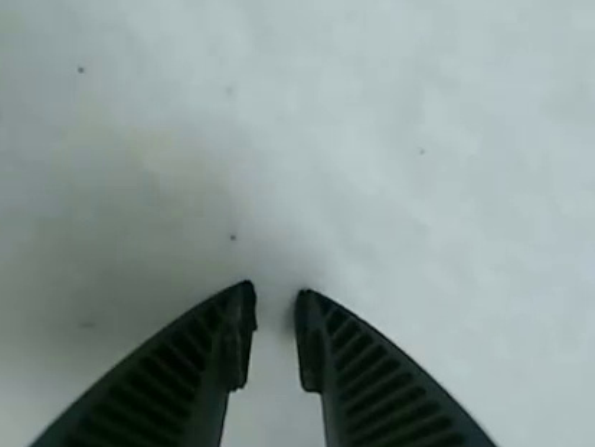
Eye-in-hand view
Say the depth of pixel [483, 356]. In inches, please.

I'd estimate 5.1in.

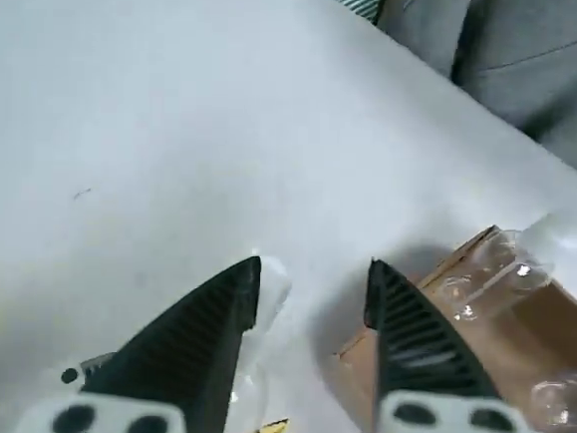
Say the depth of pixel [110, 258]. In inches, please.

I'd estimate 13.7in.

